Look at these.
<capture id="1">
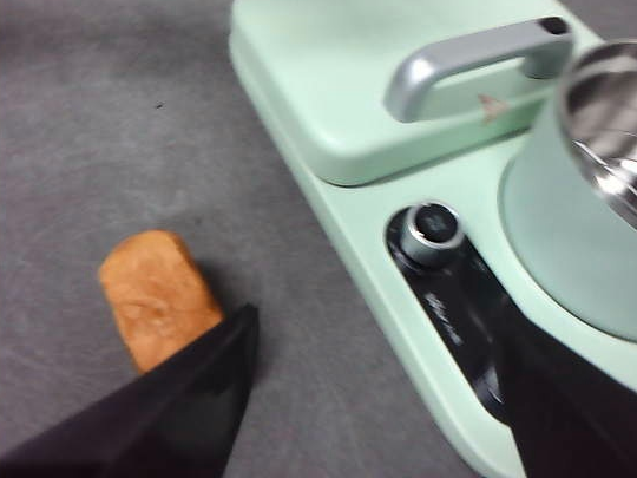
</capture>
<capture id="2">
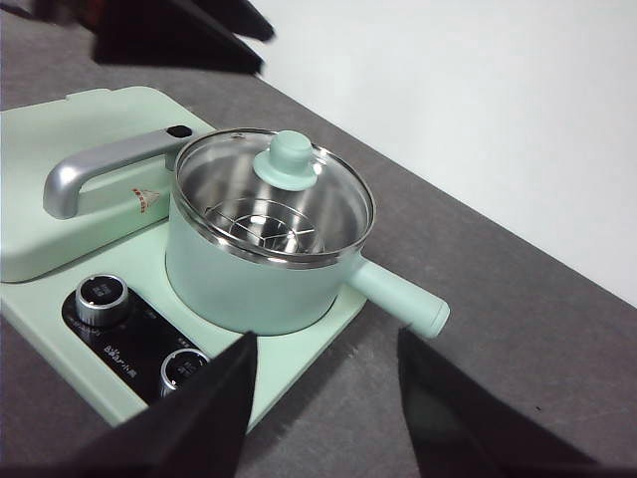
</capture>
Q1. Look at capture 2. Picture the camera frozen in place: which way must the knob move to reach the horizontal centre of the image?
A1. right

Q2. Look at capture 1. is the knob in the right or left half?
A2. right

